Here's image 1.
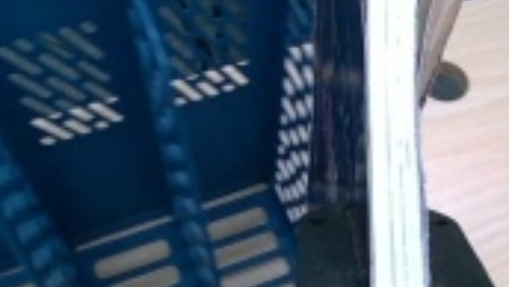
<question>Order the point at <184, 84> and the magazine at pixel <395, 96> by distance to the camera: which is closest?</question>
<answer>the magazine at pixel <395, 96></answer>
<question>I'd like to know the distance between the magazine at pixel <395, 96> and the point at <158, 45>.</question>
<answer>roughly 198 mm</answer>
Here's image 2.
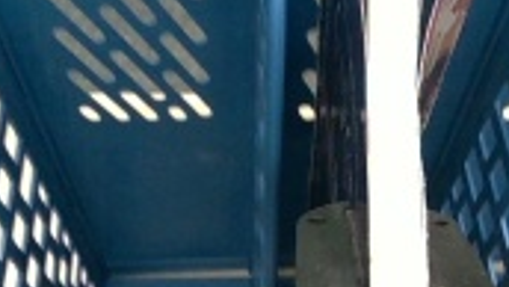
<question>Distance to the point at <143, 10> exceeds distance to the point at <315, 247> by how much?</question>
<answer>roughly 121 mm</answer>
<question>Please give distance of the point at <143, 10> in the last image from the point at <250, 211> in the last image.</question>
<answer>roughly 132 mm</answer>
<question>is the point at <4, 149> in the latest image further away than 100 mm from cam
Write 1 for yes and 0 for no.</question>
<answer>1</answer>
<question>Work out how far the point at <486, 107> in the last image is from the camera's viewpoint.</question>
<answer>roughly 227 mm</answer>
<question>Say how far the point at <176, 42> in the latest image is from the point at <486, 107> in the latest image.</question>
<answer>roughly 111 mm</answer>
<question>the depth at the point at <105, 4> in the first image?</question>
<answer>roughly 338 mm</answer>
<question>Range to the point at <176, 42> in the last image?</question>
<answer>roughly 227 mm</answer>
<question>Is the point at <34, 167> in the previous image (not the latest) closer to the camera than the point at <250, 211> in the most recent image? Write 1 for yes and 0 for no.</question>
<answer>0</answer>
